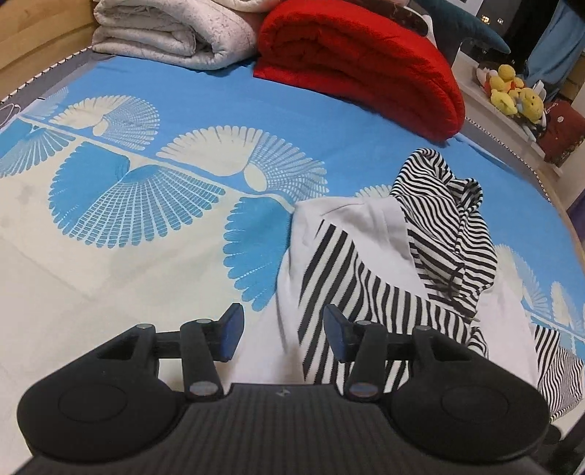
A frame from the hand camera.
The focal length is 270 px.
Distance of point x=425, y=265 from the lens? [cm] about 33.2 cm
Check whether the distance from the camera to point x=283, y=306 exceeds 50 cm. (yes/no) no
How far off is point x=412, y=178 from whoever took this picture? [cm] about 44.4 cm
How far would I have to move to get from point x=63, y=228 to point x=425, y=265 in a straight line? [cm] about 47.0 cm
